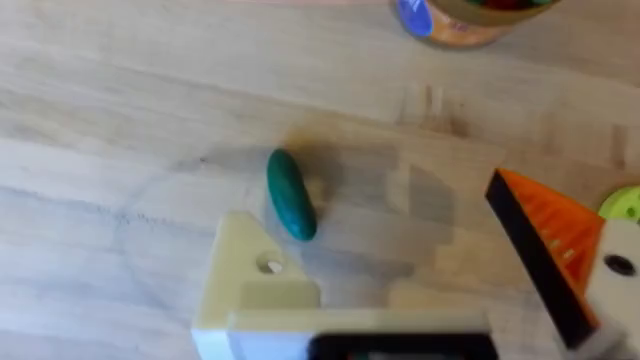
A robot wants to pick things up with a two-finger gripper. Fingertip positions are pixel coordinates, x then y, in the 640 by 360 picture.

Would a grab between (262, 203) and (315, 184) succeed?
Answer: Yes

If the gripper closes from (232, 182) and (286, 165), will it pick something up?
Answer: No

